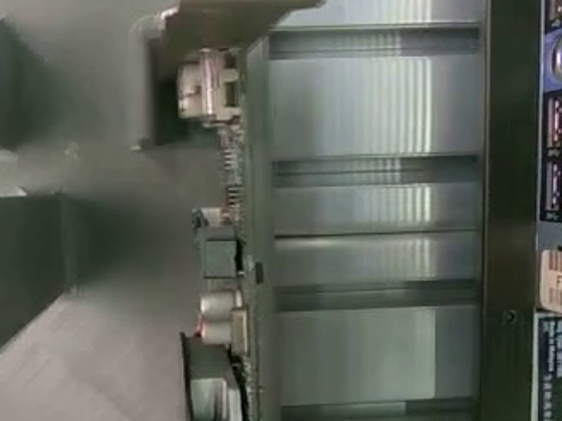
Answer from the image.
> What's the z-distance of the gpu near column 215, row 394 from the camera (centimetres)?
13.8 centimetres
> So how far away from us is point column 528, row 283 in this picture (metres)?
0.212 metres
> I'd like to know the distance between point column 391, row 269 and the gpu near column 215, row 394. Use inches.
3.9 inches
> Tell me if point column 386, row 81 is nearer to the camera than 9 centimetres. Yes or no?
No
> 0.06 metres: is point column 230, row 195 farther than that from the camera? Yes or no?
Yes
